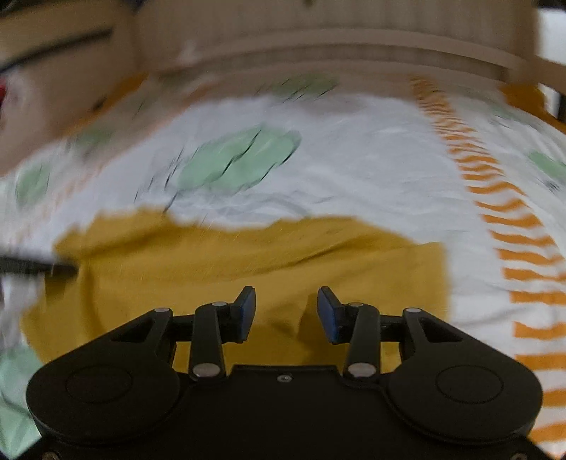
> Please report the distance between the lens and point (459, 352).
approximately 5.5cm
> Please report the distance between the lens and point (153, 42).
approximately 98.2cm
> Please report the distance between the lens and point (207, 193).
approximately 35.5cm
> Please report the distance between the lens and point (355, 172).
approximately 33.6cm
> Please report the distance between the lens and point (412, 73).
approximately 76.8cm
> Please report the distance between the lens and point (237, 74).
approximately 100.3cm
